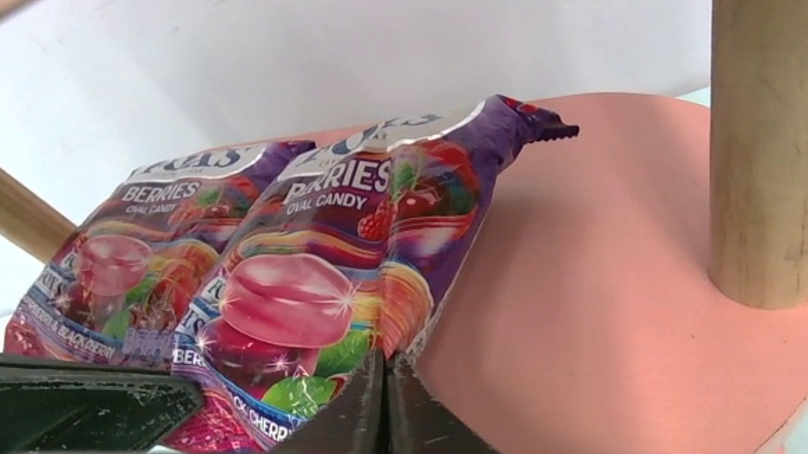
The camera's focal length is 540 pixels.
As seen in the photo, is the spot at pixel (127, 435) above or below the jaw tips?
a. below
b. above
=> a
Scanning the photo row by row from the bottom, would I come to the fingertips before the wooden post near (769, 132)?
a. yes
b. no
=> a
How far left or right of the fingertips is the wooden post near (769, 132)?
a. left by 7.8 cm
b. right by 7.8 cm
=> b
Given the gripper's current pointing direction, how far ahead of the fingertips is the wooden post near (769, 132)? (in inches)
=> 0.4 in.
